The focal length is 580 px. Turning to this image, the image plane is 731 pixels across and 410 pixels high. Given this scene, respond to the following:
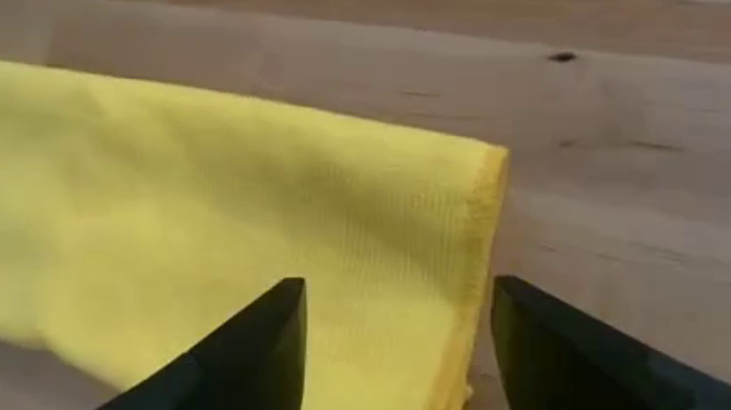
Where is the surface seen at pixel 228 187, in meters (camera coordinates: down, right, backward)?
(-0.006, -0.043, -0.183)

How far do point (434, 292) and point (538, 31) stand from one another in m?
0.087

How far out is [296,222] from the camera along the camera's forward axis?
6.91 inches

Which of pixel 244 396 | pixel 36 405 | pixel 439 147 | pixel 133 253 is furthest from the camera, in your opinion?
pixel 36 405

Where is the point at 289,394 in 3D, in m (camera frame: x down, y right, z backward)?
(0.029, -0.012, -0.087)

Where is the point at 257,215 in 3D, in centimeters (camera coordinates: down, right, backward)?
(0.3, -3.4, -18.1)

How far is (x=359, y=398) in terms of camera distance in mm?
162

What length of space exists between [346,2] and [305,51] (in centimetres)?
2.2

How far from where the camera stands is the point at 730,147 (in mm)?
163

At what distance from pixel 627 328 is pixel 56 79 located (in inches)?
8.19

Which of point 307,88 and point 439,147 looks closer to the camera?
point 439,147

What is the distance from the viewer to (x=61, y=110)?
0.204 metres

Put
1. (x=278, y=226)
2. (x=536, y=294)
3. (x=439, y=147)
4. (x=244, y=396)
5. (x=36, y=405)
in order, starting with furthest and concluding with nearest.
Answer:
(x=36, y=405) → (x=278, y=226) → (x=439, y=147) → (x=536, y=294) → (x=244, y=396)

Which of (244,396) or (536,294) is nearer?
(244,396)

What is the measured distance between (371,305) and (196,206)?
0.068 m

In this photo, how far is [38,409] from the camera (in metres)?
0.246

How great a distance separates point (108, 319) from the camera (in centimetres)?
20.2

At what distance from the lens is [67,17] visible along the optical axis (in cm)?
24.6

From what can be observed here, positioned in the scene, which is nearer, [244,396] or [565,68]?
[244,396]

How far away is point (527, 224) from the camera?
180 mm

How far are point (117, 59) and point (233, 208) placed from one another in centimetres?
10.0

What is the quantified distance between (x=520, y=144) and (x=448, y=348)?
2.64 inches

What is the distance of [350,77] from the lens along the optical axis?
0.201 m
